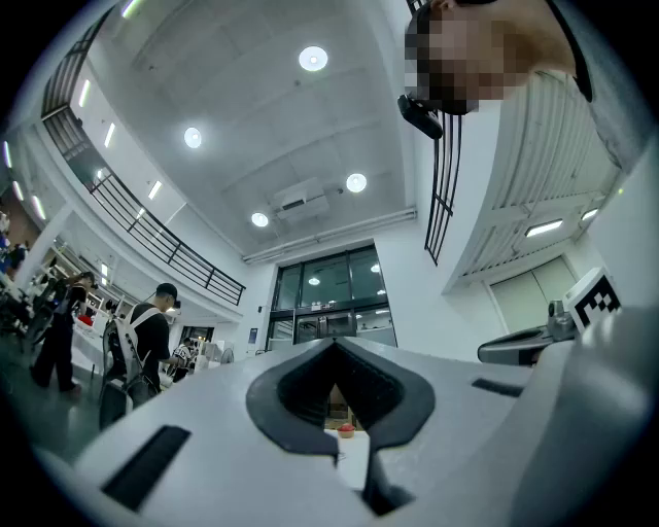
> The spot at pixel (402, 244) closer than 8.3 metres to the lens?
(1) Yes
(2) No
(1)
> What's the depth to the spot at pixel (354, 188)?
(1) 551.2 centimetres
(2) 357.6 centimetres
(2)
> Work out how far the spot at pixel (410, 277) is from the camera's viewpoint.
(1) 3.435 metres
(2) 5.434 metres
(1)
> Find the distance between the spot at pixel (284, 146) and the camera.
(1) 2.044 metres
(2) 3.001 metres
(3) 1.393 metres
(2)
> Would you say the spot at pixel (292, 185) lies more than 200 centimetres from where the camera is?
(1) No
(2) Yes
(2)
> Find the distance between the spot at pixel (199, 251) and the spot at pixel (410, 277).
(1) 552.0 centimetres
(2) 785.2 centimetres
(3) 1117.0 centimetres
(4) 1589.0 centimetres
(1)
